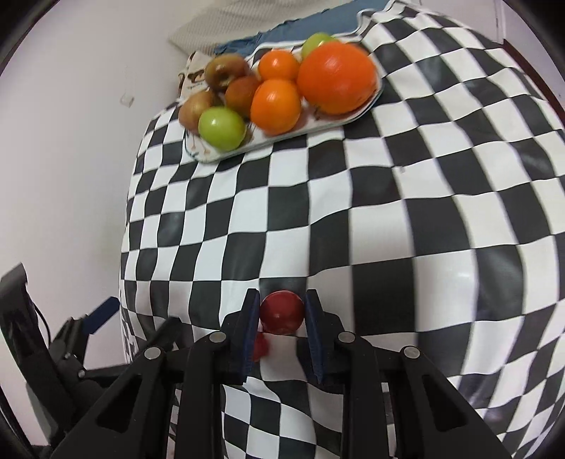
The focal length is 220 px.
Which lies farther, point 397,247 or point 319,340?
point 397,247

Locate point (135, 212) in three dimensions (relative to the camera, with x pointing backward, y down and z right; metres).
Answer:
(-0.270, -0.040, -0.216)

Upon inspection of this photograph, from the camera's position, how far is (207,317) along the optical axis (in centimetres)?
17.8

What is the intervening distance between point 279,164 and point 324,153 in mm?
45

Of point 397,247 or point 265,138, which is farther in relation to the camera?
point 265,138

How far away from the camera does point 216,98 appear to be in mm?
236

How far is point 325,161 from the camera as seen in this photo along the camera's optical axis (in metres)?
0.187

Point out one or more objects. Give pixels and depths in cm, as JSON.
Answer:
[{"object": "small red fruit", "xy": [283, 313], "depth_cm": 11.3}]

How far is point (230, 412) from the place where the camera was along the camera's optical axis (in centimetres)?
18.7

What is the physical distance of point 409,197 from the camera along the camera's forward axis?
12.7 cm

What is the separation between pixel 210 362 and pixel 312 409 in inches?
4.92

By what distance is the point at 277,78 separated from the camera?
7.70 inches

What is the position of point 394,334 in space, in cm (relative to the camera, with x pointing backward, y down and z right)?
(-10.4, 5.5, 6.5)

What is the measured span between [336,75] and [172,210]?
0.233 m

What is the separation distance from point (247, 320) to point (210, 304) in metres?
0.104

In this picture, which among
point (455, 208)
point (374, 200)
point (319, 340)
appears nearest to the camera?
point (319, 340)

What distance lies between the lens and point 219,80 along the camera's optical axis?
22.0cm

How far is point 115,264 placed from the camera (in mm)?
828
